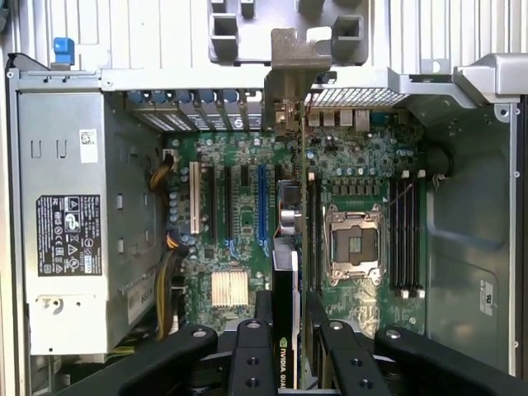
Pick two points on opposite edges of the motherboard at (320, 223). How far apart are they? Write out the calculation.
Real span ≈ 31.9 cm
Opposite edges: (168, 227), (424, 221)
Span in the image = √((424 - 168)² + (227 - 221)²) = 256 px
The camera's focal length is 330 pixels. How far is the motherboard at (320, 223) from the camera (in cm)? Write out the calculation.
Distance = focal length · real span / span in the image = 330 · 31.9 / 256 = 41.1 cm
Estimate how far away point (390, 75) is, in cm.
25.5
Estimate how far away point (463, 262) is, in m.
0.337
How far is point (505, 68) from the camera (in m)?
0.254
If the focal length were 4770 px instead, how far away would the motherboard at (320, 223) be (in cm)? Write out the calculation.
Distance = focal length · real span / span in the image = 4770 · 31.9 / 256 = 594.4 cm
